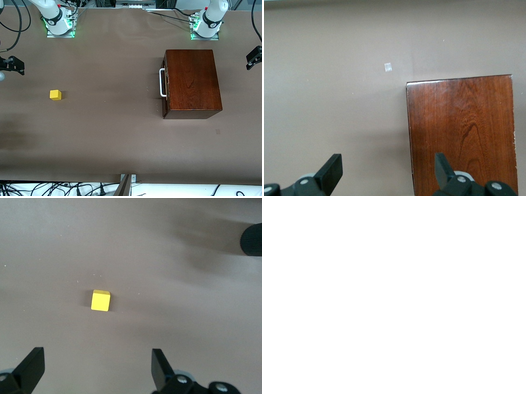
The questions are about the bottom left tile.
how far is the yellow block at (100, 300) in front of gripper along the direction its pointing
14.4 inches
